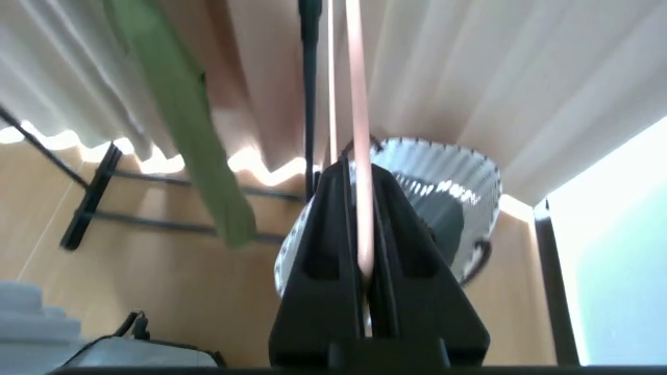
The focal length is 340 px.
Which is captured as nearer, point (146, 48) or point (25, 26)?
point (146, 48)

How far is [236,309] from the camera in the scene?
1.01 m

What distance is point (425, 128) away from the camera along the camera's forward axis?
94.7 cm

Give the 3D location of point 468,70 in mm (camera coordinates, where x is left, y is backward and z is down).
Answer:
(-313, -753, -269)

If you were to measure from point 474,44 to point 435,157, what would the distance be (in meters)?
0.28

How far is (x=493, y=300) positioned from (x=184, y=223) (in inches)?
40.98

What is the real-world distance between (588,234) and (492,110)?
48.8cm

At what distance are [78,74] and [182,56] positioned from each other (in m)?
0.83

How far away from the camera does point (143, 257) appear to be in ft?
3.48

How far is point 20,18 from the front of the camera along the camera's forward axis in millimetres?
769

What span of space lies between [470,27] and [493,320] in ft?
2.85

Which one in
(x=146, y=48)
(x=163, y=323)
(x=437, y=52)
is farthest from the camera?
(x=163, y=323)

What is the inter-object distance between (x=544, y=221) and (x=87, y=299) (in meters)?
1.51

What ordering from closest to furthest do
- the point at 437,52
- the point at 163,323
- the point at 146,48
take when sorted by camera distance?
the point at 146,48 < the point at 437,52 < the point at 163,323

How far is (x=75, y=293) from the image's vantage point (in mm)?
1007

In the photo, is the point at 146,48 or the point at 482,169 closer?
the point at 146,48

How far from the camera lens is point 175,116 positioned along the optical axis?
0.40 meters

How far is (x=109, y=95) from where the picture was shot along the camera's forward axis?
0.93 meters

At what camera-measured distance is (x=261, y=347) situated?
38.22 inches

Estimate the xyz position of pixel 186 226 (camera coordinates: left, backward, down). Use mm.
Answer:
(476, -1107, 124)

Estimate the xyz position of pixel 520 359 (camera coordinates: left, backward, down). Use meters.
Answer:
(-0.579, -1.005, 0.519)

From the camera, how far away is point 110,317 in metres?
0.98

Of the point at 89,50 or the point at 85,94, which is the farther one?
the point at 85,94
